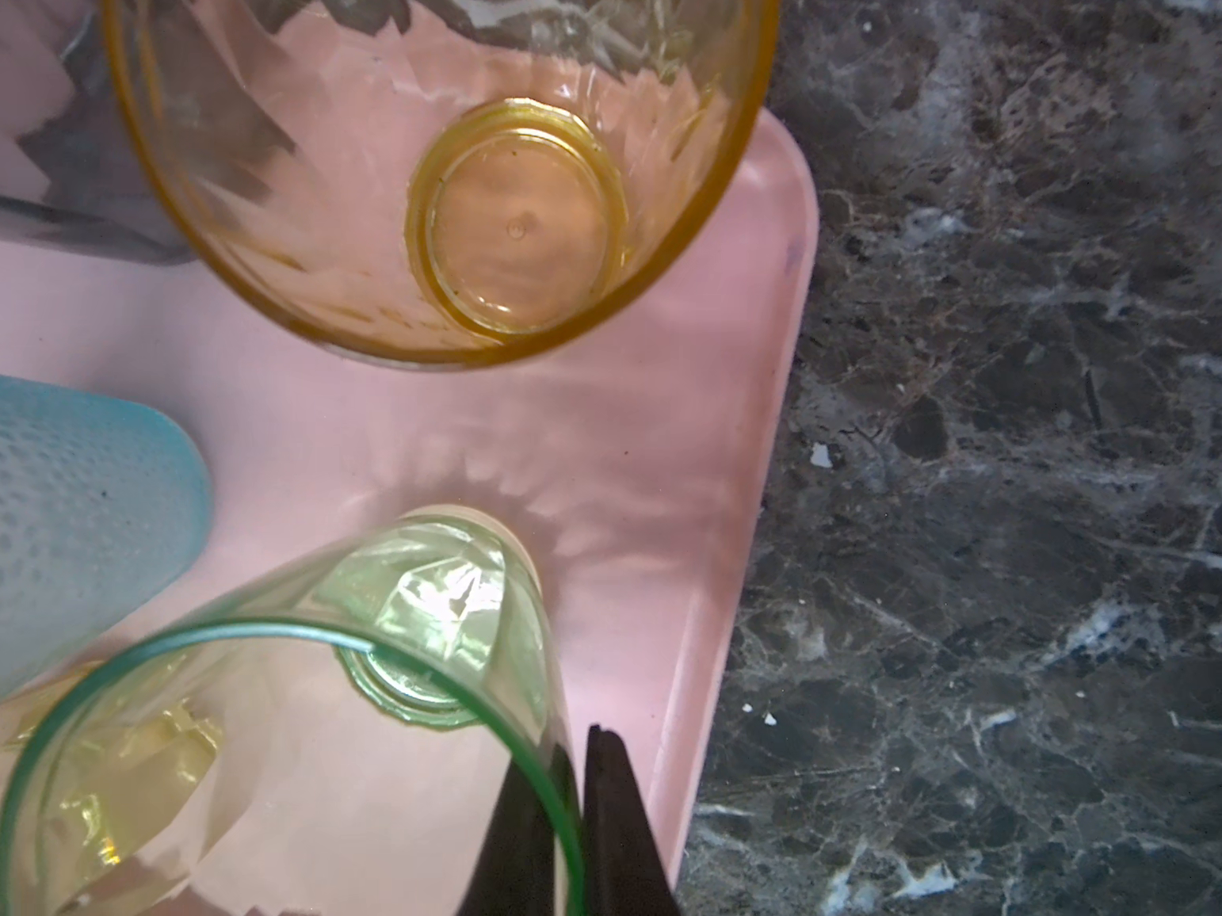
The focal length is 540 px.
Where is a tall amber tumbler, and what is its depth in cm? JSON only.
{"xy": [439, 151], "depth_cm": 15.1}
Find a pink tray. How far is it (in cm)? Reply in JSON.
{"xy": [608, 442], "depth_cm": 16.0}
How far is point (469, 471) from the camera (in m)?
0.16
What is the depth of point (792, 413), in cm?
16.1
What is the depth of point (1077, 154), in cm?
15.1
